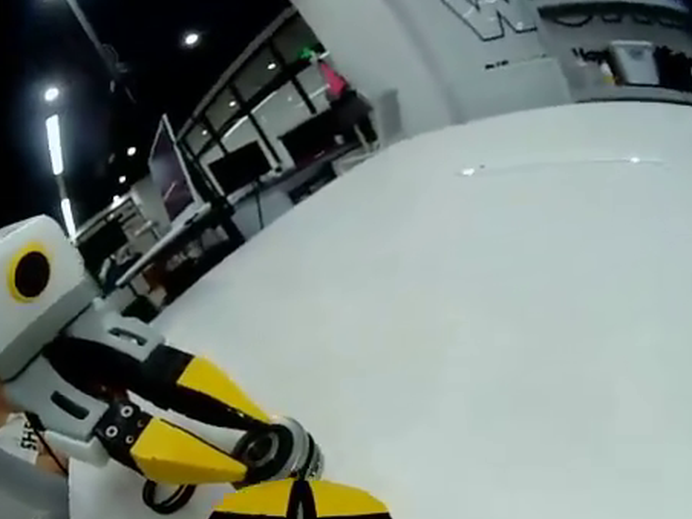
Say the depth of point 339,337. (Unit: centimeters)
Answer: 21.0 centimeters
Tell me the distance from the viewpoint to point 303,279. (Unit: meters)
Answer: 0.331 meters
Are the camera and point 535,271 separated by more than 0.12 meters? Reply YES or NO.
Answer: YES
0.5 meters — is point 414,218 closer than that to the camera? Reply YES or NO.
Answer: YES
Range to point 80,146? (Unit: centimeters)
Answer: 242.5 centimeters
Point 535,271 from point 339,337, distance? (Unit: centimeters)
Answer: 13.6 centimeters
